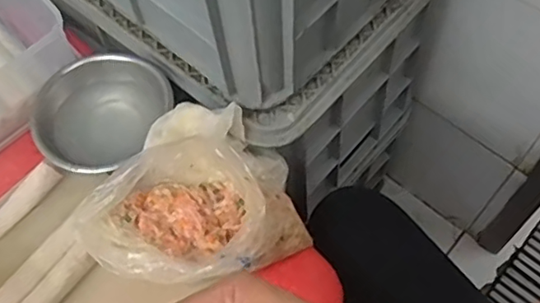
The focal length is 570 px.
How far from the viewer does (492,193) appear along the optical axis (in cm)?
107.0

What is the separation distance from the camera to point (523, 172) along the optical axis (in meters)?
0.972

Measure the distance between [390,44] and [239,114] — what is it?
244 mm

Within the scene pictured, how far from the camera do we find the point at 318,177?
832 mm

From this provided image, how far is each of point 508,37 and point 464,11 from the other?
71 mm

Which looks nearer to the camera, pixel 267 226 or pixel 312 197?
pixel 267 226

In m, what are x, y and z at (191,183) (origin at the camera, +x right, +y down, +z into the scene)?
(-0.084, 0.034, 0.611)

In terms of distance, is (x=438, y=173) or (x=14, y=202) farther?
(x=438, y=173)

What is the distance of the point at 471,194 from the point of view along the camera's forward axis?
1.108m

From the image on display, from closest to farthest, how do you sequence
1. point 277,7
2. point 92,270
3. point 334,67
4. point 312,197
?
point 277,7 < point 92,270 < point 334,67 < point 312,197

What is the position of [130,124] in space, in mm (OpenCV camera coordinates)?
(-169, -32, 693)

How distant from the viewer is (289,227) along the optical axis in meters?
0.583

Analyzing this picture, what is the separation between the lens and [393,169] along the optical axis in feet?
4.136

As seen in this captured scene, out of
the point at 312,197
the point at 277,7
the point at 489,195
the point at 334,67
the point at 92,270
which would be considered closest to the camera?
the point at 277,7

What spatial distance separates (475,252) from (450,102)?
38.7 centimetres

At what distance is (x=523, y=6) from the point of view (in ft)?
2.442

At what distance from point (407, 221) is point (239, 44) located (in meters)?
0.296

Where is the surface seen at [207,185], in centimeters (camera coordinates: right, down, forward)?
(-6.7, 3.6, 61.1)

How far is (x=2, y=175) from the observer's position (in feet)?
2.247

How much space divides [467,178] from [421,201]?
0.590ft

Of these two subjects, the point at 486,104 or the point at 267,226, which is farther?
the point at 486,104

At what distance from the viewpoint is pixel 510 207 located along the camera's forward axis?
3.494 feet

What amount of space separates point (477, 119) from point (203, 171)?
551mm
